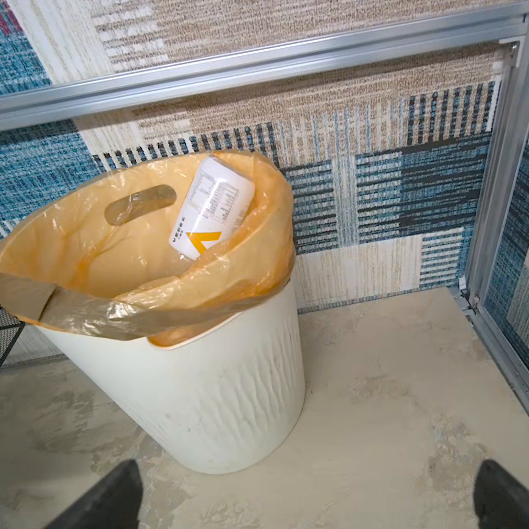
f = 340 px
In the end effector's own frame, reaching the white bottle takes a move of 0.099m to the left, 0.012m up and 0.303m forward.
